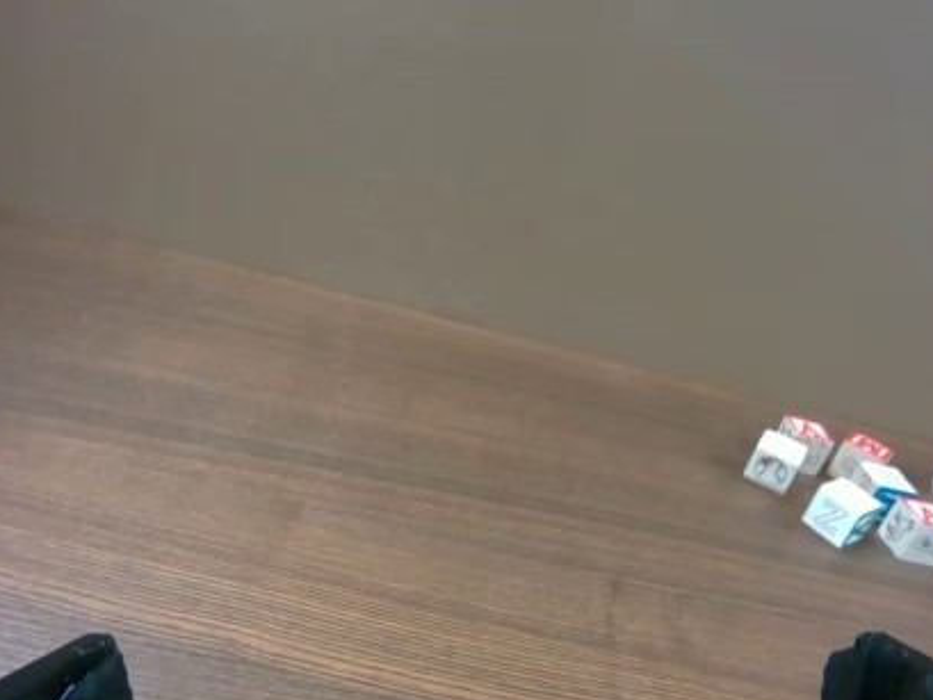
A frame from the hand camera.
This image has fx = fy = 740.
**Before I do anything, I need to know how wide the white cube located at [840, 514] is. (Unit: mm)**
Maybe 38 mm.

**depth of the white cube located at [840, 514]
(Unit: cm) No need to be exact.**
Depth: 46 cm.

